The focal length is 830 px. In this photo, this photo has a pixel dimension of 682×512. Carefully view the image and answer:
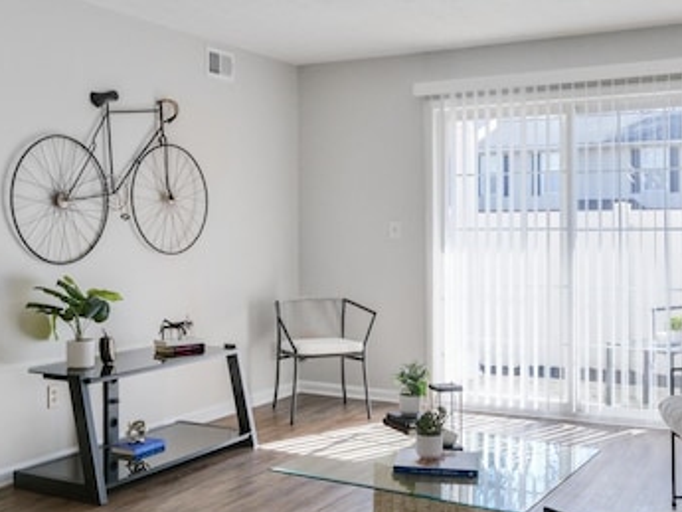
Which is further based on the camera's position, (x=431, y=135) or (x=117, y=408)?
(x=431, y=135)

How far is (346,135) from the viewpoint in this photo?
6.03 meters

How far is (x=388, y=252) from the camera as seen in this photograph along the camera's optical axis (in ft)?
19.3

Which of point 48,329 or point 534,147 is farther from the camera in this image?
point 534,147

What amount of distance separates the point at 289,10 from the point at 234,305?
6.36 feet

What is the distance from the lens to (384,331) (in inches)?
232

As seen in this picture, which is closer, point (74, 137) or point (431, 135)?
point (74, 137)

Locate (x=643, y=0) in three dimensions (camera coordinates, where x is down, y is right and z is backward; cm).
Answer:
(-136, 162, -451)

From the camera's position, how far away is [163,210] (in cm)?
494

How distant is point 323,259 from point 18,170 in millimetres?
2589

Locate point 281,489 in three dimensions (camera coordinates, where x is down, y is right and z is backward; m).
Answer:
(1.09, -0.28, -3.81)

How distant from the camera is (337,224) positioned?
6071 mm

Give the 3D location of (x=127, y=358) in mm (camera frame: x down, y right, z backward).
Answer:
(524, -1087, -4181)

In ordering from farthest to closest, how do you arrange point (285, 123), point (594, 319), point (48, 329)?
point (285, 123)
point (594, 319)
point (48, 329)

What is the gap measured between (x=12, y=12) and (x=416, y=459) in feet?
9.43

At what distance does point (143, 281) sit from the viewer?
4.76m

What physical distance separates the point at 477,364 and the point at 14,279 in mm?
3012

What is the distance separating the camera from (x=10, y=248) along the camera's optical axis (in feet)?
13.0

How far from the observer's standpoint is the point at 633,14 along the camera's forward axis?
4783mm

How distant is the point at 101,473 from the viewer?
3.60 metres

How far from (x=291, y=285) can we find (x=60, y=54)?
8.18 ft

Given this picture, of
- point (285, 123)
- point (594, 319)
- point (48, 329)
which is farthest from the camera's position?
point (285, 123)

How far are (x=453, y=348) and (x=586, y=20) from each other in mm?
2232
